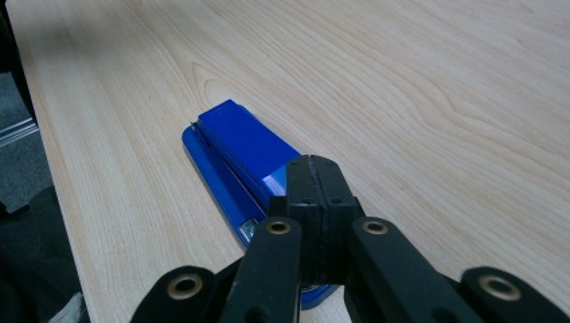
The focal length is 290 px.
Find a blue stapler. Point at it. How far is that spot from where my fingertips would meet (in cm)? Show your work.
Where the fingertips would meet: at (307, 178), depth ≈ 11.2 cm
Blue stapler: at (239, 155), depth ≈ 16.1 cm
Ahead = object depth - fingertip depth = 16.1 - 11.2 = 4.9 cm
Right of the fingertips ≈ -3.3 cm
Down from the fingertips ≈ -1.0 cm
Straight-line distance = √(ahead² + right² + down²) = √(4.9² + (-3.3)² + (-1.0)²) = 6.0 cm
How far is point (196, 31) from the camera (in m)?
0.285
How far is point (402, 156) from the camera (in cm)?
18.5
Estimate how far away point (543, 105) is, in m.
0.201
